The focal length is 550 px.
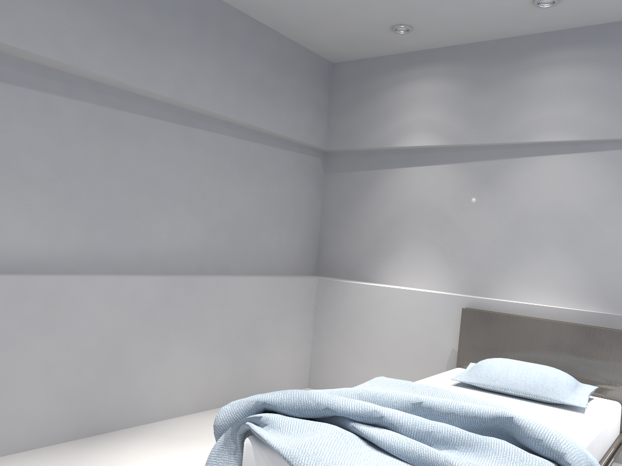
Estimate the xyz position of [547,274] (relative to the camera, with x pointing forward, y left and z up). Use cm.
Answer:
(370, -159, -28)

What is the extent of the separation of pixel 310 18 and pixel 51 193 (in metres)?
2.10

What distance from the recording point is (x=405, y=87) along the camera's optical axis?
14.3 feet

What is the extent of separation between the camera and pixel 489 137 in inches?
155

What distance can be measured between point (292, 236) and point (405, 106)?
1.39 m

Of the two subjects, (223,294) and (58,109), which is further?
(223,294)

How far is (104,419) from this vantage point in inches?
124

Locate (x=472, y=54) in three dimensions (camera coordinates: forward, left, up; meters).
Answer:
(4.05, -1.18, 1.31)

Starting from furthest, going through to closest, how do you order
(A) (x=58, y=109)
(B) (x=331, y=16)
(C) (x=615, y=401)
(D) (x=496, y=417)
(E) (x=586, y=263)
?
(B) (x=331, y=16)
(E) (x=586, y=263)
(C) (x=615, y=401)
(A) (x=58, y=109)
(D) (x=496, y=417)

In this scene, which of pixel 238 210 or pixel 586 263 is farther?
pixel 238 210

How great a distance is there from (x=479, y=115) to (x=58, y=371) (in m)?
3.19

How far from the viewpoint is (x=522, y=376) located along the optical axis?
121 inches

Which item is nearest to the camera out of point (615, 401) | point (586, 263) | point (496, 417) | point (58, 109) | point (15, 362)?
point (496, 417)

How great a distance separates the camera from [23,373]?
280 cm

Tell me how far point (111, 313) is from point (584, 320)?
290cm

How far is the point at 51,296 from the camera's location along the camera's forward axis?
9.47 ft

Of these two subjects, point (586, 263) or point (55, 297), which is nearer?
point (55, 297)

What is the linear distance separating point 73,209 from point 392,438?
213 cm

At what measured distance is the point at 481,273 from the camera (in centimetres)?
397

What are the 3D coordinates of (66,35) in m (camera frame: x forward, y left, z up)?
(2.83, 1.25, 1.01)

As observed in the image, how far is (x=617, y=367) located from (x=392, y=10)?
2.60m

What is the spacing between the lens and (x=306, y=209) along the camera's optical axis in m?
4.72

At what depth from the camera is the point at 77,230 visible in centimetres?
310
